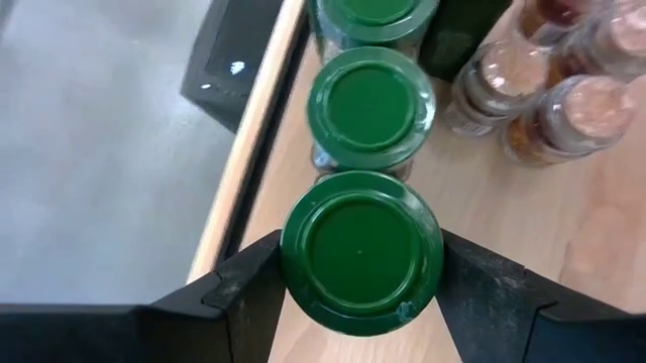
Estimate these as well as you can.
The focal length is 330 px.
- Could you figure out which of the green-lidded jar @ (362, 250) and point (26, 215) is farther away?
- point (26, 215)
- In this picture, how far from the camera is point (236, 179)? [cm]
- approx. 23.2cm
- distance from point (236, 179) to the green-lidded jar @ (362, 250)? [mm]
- approx. 165mm
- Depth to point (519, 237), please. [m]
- approx. 0.198m
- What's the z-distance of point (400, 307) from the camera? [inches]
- approx. 3.3in
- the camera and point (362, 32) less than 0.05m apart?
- no
